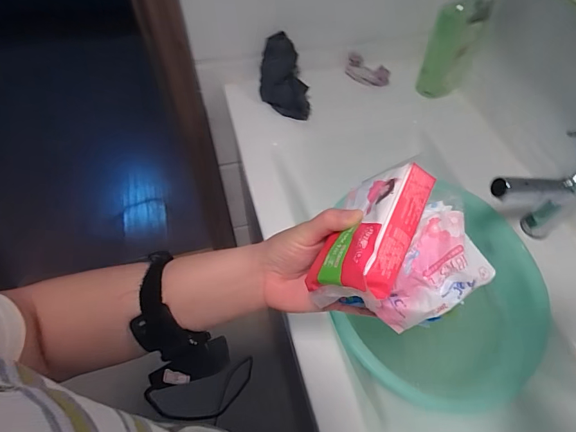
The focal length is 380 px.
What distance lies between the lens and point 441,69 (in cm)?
77.4

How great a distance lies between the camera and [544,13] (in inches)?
23.14

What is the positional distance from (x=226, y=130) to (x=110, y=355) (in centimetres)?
65.3

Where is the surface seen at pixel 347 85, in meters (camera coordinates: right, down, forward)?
(0.138, -0.300, 0.859)

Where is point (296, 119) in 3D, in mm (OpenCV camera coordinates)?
(19, -197, 772)

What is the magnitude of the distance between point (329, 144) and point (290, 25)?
27.5cm

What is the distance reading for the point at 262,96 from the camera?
0.79 meters

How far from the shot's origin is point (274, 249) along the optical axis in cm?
32.8

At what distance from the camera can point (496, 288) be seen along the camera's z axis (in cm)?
60.2

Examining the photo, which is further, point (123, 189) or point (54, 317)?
point (123, 189)

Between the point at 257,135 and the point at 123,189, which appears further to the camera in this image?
the point at 123,189

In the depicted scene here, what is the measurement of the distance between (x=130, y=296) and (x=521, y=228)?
597mm

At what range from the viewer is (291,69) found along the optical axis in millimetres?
777

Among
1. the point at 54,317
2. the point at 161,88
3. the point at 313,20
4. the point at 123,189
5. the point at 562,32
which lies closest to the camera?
the point at 54,317

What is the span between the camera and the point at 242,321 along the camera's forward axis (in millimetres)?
1411

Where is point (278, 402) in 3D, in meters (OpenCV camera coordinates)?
(-0.031, 0.679, 1.380)

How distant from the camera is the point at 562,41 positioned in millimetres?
580

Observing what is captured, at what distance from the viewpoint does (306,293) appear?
33.7 centimetres

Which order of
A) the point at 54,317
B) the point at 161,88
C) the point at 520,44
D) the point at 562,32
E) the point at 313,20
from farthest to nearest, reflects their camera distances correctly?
the point at 161,88
the point at 313,20
the point at 520,44
the point at 562,32
the point at 54,317

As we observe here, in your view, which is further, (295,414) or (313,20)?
(295,414)

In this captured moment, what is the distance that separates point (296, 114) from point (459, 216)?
536 mm

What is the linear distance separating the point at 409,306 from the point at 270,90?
613mm

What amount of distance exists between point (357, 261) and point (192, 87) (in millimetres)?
737
